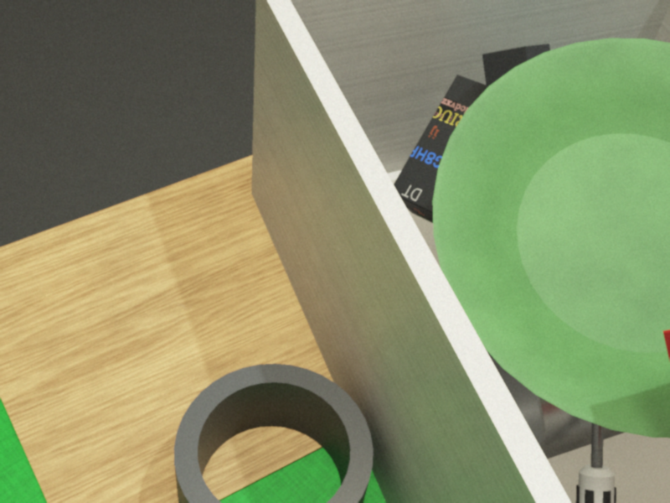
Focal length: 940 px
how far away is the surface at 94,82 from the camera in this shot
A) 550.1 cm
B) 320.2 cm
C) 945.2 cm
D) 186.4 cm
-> D)
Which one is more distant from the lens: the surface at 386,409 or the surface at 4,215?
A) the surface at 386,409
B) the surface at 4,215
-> B)
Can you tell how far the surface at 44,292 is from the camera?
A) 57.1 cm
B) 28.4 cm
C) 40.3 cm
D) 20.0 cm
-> A)
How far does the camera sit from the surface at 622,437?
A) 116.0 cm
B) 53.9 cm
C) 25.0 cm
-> B)
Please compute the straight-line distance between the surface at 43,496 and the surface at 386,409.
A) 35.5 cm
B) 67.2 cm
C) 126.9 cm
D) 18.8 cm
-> D)
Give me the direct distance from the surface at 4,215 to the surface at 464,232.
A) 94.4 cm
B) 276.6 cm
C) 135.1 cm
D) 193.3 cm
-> C)
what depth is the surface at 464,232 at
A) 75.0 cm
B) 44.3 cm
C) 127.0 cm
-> B)
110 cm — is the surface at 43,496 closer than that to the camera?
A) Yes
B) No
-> A)
